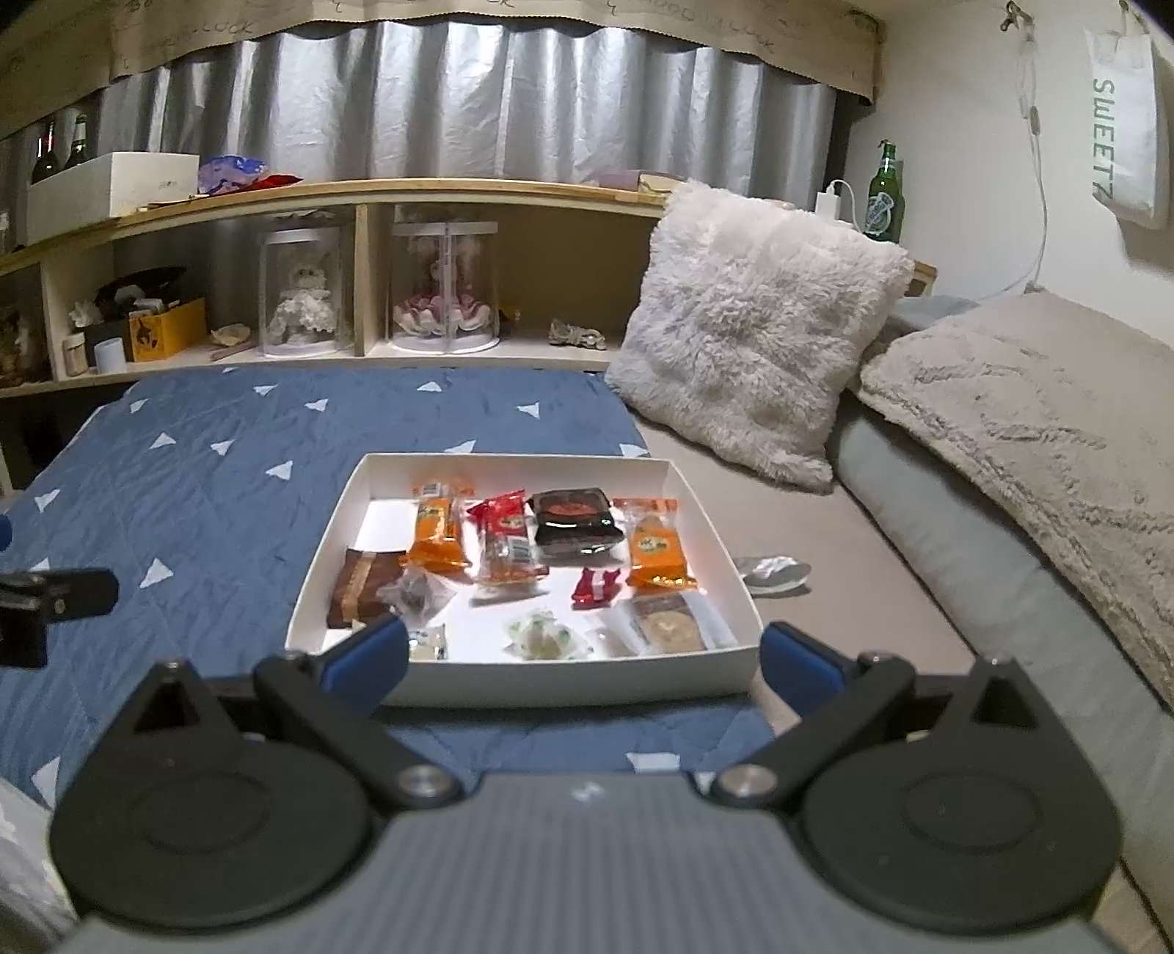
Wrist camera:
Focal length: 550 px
Query: If a push sent the dark tray pack at 574,525 sliding toward the brown bar at 360,587, which direction would it head from the camera's viewpoint, left or right?
Result: left
Query: To centre the brown bar at 360,587 in the shot, which way should the camera pan, right or left?
Result: left
Query: If you trim the photo inward from its left edge, which gets cut off first, the dark tray pack at 574,525 or the crumpled white wrapper at 771,571?
Result: the dark tray pack
